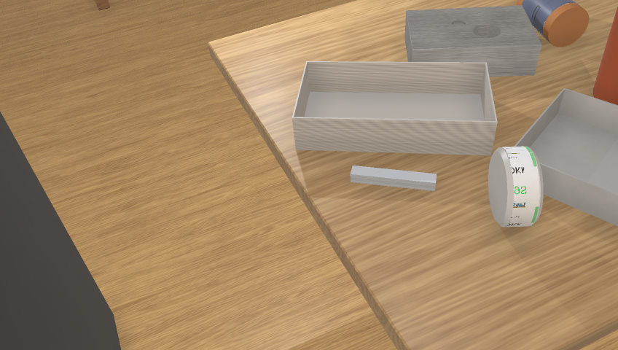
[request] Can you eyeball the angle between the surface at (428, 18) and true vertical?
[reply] 90 degrees
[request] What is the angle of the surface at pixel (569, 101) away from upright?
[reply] 0 degrees
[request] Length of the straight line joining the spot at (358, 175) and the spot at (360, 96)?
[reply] 7 inches
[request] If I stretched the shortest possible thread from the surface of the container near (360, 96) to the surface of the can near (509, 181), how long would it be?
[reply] 2 inches
